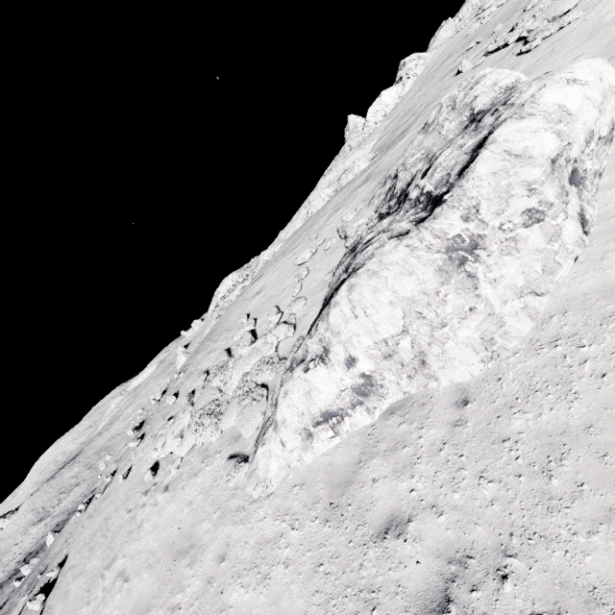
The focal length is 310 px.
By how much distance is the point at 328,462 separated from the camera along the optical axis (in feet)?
20.6

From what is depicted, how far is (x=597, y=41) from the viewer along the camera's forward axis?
34.4 ft

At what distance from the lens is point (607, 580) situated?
9.96 feet

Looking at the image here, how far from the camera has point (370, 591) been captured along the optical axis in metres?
4.30

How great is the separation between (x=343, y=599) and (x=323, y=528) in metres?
1.06

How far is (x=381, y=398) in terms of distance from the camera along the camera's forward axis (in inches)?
249

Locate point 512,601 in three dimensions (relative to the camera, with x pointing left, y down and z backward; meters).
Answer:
(-2.24, 3.21, -3.36)

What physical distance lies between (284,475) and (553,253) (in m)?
6.96

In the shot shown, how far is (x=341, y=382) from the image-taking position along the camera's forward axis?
6.56 meters

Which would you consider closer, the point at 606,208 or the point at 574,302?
the point at 574,302

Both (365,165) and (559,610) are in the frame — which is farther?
(365,165)

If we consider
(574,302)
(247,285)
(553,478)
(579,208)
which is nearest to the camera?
(553,478)

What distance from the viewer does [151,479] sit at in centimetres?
1066

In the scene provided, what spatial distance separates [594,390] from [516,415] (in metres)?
1.02

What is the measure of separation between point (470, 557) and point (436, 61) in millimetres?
32898

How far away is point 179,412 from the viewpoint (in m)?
12.4

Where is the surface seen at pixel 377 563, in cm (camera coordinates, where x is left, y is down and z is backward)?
(-102, 374, -450)

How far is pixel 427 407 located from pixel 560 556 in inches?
100

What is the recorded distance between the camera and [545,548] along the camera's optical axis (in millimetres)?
3479

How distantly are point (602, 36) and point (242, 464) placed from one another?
58.4ft

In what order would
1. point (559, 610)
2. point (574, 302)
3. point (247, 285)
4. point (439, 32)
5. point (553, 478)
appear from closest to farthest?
point (559, 610)
point (553, 478)
point (574, 302)
point (247, 285)
point (439, 32)

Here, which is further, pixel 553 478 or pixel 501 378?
pixel 501 378

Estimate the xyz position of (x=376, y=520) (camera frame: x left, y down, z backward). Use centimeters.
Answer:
(-111, 343, -495)
